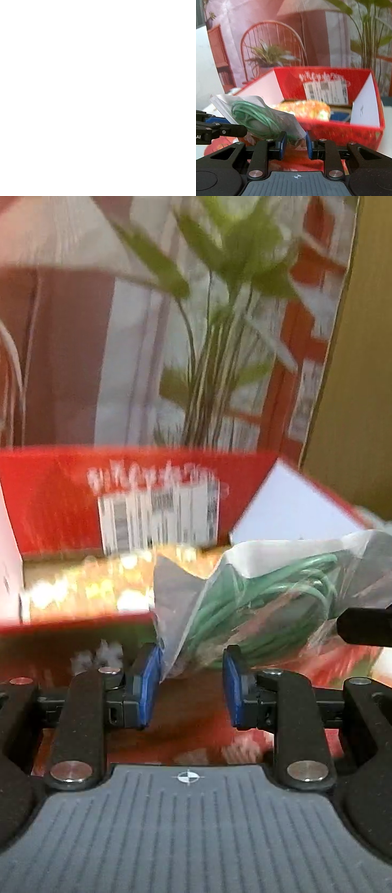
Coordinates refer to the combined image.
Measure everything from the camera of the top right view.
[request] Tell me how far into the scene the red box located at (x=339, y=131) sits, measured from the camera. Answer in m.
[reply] 0.164 meters
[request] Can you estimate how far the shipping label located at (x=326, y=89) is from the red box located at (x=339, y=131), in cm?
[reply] 23.6 centimeters
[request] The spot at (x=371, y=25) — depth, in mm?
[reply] 415 millimeters
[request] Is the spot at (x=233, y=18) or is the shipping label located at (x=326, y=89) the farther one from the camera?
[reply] the spot at (x=233, y=18)
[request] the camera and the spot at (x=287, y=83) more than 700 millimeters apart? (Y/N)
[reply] N
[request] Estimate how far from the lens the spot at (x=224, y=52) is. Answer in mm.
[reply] 805 millimeters
